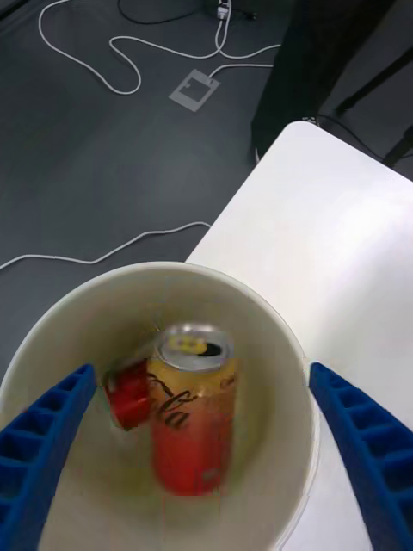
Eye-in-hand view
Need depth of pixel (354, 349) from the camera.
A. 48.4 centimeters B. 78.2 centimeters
A

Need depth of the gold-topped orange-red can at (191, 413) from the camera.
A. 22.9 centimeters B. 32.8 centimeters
B

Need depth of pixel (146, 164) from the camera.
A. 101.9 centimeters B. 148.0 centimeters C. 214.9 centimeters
B

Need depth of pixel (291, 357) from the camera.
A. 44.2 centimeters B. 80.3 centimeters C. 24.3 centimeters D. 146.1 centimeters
C

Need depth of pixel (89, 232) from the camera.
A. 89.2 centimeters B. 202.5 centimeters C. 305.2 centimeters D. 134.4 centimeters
D

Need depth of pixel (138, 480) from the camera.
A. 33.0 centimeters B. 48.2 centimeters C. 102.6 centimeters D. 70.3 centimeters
A

